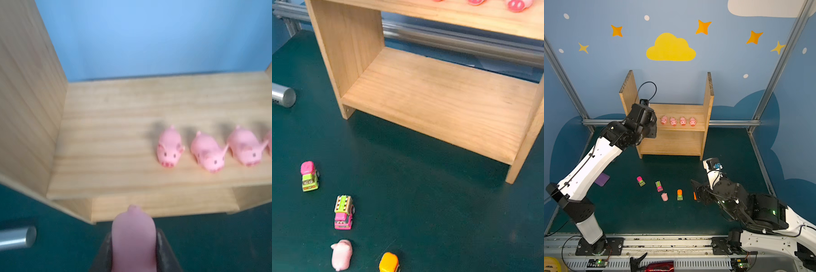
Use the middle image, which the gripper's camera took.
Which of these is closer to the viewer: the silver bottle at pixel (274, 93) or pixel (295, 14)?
The silver bottle at pixel (274, 93).
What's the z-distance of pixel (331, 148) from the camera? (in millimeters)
About 566 millimeters.
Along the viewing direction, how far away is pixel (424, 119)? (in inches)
About 20.3 inches.
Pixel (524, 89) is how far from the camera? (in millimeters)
About 549 millimeters.
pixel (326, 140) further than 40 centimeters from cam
Yes.
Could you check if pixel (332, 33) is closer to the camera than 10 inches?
No.
